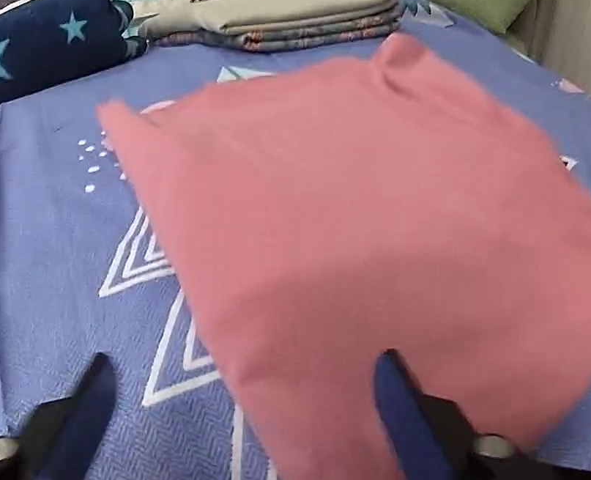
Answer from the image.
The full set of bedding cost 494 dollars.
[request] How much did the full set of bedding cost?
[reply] 494 dollars
[request] What's the depth to point column 389, row 327? Use a full sentence.
[reply] The camera sees point column 389, row 327 at a depth of 150 millimetres.
[request] Which is closer to where the photo was taken from, point column 83, row 414 or the pink garment near column 370, row 235? Use a full sentence.
[reply] Between the pink garment near column 370, row 235 and point column 83, row 414, the nearer to the camera turns out to be point column 83, row 414.
[request] Depth estimate for point column 272, row 445, please. Use a full sentence.
[reply] Looking through the camera, point column 272, row 445 is about 124 millimetres away.
[request] how far apart point column 315, row 196 and the pink garment near column 370, row 235
Use a full sentence.
[reply] The straight-line distance between point column 315, row 196 and the pink garment near column 370, row 235 is 34 millimetres.
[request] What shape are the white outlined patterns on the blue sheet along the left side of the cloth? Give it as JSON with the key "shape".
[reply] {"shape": "triangle"}
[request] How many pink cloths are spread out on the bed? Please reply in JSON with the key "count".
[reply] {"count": 1}
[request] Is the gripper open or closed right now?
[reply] Open
